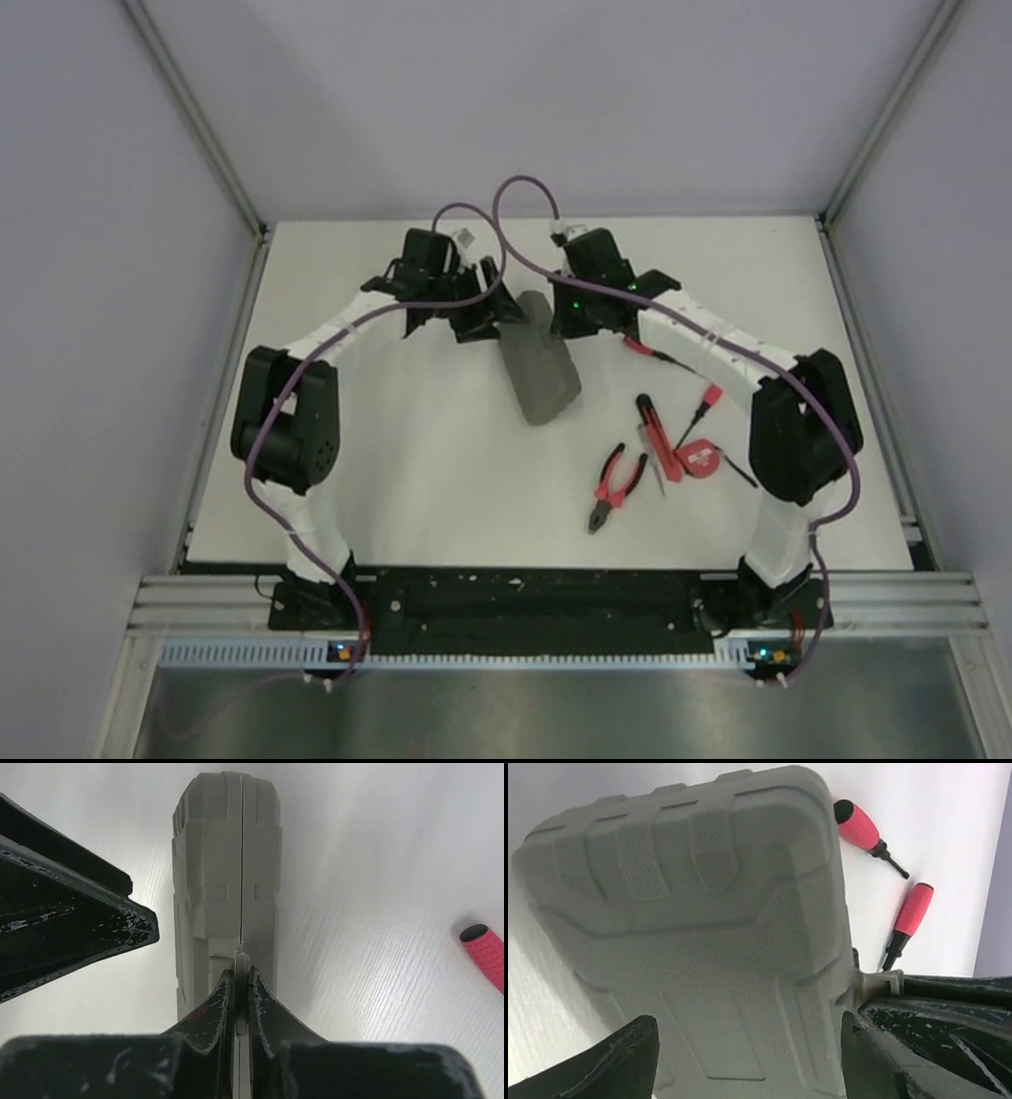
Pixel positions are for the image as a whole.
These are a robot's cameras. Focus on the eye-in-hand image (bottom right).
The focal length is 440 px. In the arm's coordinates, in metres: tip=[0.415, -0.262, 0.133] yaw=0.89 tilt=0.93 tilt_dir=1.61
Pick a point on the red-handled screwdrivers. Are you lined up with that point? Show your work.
Red-handled screwdrivers: pixel (914, 909)
Spot straight below the gripper: (669, 992)
Gap right in the image ≈ 0.337 m
Gap up in the image ≈ -0.014 m (as if seen from straight overhead; perspective puts the point's pixel above the landing spot)
Image right, in the arm's axes = (cos(yaw), sin(yaw)) = (cos(0.89), sin(0.89)) = (0.629, 0.777)
Image up, in the arm's axes = (-sin(yaw), cos(yaw)) = (-0.777, 0.629)
Move = gap right × image right + gap up × image up = 0.337 × (0.629, 0.777) + (-0.014) × (-0.777, 0.629) = (0.223, 0.253) m
Target = tip + move = (0.415, -0.262) + (0.223, 0.253) = (0.638, -0.009) m
Length of the move = √(0.223² + 0.253²) = 0.337 m
Lined up (within 0.02 m)? 0.337 ≥ 0.02, so no
